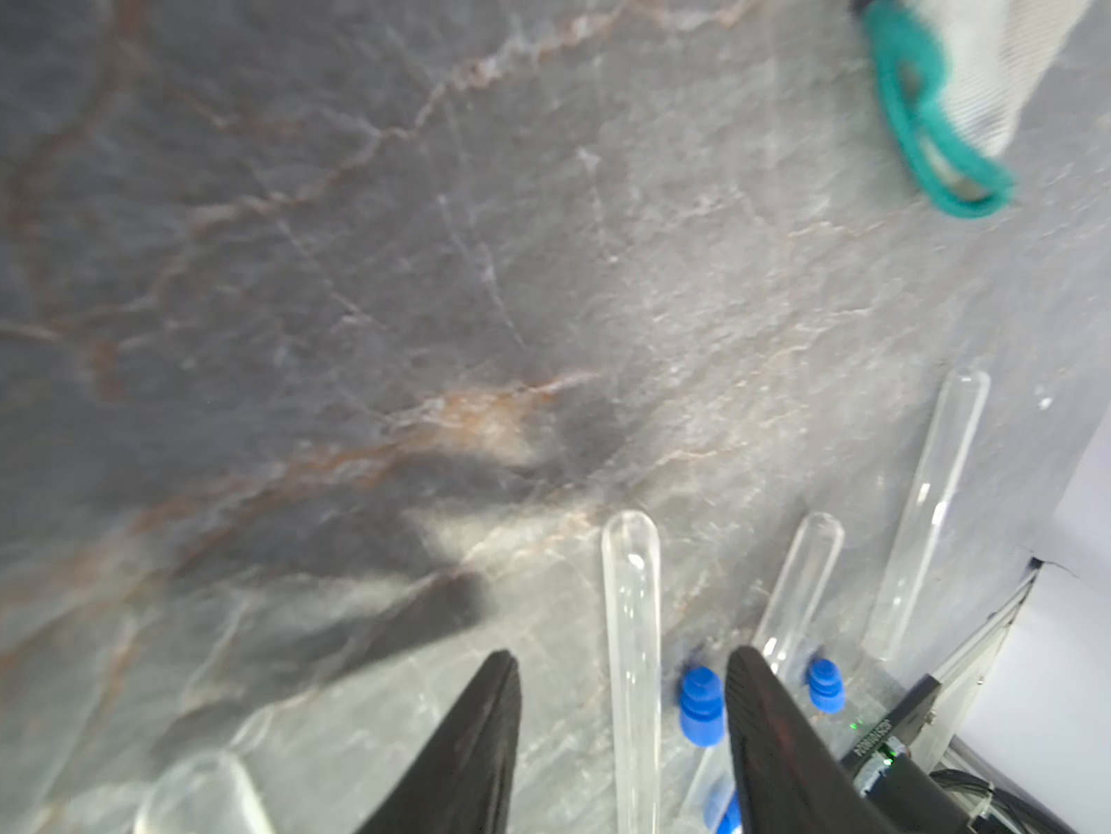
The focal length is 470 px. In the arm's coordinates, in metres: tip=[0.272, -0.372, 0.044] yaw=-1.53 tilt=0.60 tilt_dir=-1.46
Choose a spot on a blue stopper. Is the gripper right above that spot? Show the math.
Blue stopper: at (703, 689)
Going straight down, the gripper lands at: (558, 599)
Offset right in the image ≈ 0.050 m
Offset up in the image ≈ -0.061 m
Image right, in the arm's axes = (cos(yaw), sin(yaw)) = (cos(-1.53), sin(-1.53)) = (0.041, -0.999)
Image up, in the arm's axes = (-sin(yaw), cos(yaw)) = (0.999, 0.041)
Move = offset right × image right + offset up × image up = 0.050 × (0.041, -0.999) + (-0.061) × (0.999, 0.041) = (-0.059, -0.052) m
Target = tip + move = (0.272, -0.372) + (-0.059, -0.052) = (0.213, -0.424) m
Length of the move = √((-0.059)² + (-0.052)²) = 0.079 m
Lined up (within 0.02 m)? 0.079 ≥ 0.02, so no
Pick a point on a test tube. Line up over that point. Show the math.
Test tube: at (963, 396)
Going straight down, the gripper lands at: (558, 599)
Offset right in the image ≈ 0.174 m
Offset up in the image ≈ 0.014 m
Image right, in the arm's axes = (cos(yaw), sin(yaw)) = (cos(-1.53), sin(-1.53)) = (0.041, -0.999)
Image up, in the arm's axes = (-sin(yaw), cos(yaw)) = (0.999, 0.041)
Move = offset right × image right + offset up × image up = 0.174 × (0.041, -0.999) + 0.014 × (0.999, 0.041) = (0.021, -0.173) m
Target = tip + move = (0.272, -0.372) + (0.021, -0.173) = (0.293, -0.545) m
Length of the move = √(0.021² + (-0.173)²) = 0.174 m
Already lined up (within 0.02 m)? 0.174 ≥ 0.02, so no
